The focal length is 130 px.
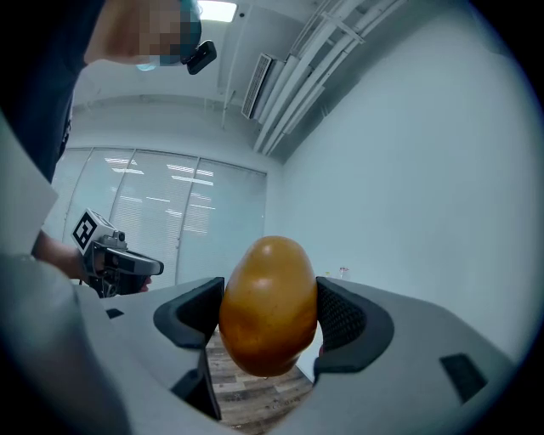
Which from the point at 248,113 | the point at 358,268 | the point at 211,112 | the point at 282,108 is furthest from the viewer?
the point at 211,112

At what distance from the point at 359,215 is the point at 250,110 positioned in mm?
1896

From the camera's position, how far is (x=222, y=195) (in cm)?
181.9

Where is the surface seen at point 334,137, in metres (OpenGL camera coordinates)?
(0.666, 0.841, -1.175)

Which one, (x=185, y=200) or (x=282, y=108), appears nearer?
(x=282, y=108)

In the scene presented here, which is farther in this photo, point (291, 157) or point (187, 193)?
point (291, 157)

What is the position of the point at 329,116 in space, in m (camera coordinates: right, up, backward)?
(0.694, 1.202, -1.260)

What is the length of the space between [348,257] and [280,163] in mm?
2029

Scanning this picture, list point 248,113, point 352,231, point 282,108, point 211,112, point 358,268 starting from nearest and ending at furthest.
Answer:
point 358,268, point 352,231, point 282,108, point 248,113, point 211,112

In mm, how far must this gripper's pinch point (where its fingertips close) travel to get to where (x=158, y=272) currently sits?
207

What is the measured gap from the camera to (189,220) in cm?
156.5

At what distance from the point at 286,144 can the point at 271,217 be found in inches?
60.47

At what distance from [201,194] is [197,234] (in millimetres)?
560

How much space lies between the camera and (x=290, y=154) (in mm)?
2143

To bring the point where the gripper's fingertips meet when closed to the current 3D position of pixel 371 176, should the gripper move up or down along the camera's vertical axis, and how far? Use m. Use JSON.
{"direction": "up", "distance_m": 0.342}

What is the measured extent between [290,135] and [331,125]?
4.024ft

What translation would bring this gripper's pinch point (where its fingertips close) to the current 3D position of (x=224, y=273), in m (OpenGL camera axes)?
(-0.633, -0.726, -1.485)

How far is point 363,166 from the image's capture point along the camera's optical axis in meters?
0.853

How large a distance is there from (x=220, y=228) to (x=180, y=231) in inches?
21.42

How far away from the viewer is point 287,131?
1759mm

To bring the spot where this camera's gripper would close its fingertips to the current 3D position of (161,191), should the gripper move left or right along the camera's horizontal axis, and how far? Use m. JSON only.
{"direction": "left", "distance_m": 1.561}

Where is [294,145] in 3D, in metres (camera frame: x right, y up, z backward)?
(0.383, 1.203, -2.036)

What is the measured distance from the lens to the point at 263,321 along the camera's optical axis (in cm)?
5.3

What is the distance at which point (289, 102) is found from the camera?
4.369 feet

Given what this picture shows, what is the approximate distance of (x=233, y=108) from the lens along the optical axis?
209.8 cm

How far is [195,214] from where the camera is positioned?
5.311 feet
